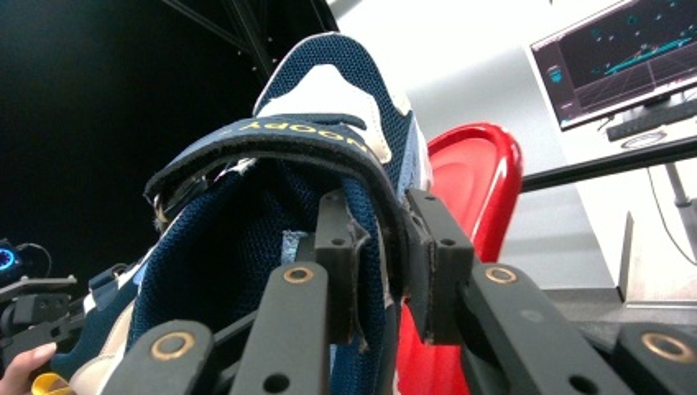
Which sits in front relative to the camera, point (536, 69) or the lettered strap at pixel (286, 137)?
the lettered strap at pixel (286, 137)
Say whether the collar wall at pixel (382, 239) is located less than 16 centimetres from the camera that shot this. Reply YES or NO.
YES
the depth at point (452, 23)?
~148.2 centimetres
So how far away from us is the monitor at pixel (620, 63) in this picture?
~124.1 centimetres
